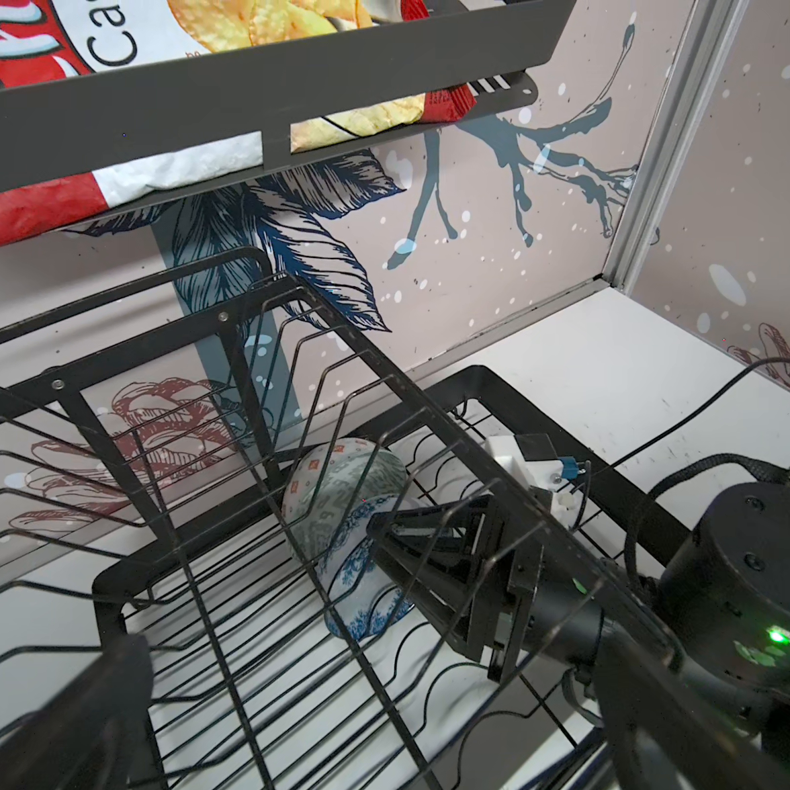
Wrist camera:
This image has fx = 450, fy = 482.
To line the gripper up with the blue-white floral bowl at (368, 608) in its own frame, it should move 0.003 metres right and 0.230 metres down.
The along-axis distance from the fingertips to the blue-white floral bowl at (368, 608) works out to 0.199 metres.
